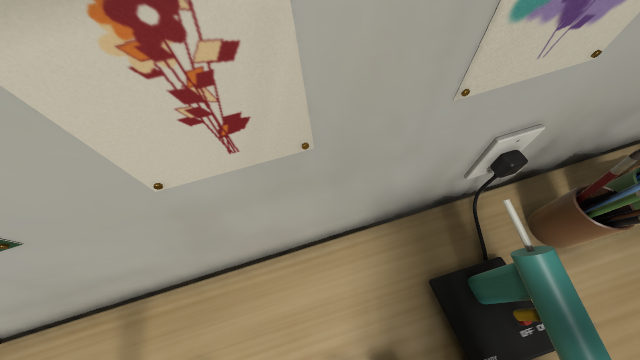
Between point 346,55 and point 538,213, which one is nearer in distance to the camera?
point 346,55

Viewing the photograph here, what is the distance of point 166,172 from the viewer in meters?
0.19

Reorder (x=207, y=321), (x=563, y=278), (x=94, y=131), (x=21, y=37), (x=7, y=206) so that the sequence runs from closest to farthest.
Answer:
(x=21, y=37) < (x=94, y=131) < (x=7, y=206) < (x=563, y=278) < (x=207, y=321)

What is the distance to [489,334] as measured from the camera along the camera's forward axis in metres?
0.33

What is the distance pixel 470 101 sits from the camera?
0.754 ft

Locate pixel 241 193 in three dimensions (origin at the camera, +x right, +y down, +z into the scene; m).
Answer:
(-0.086, 0.015, 0.251)

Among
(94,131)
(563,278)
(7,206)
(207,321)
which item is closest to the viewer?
(94,131)

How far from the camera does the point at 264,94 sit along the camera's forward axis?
159mm

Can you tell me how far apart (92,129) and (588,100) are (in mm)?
514

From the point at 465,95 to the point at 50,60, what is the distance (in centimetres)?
28.5

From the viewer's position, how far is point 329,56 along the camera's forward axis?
150 mm

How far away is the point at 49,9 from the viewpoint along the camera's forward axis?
0.10m

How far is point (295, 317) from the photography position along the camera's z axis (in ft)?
1.24

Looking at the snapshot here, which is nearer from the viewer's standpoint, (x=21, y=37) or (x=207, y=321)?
(x=21, y=37)

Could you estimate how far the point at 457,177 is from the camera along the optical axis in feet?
1.28

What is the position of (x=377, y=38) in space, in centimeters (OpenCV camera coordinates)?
(3.7, -9.2, 14.9)

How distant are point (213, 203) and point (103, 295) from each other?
0.33 metres

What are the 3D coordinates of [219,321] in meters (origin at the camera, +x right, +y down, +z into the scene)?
(-0.168, 0.237, 0.386)

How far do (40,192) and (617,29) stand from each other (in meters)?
0.49

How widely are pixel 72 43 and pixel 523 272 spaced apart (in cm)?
39.3

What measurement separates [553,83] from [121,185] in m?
0.43

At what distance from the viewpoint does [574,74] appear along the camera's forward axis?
241mm

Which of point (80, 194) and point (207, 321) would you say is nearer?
point (80, 194)
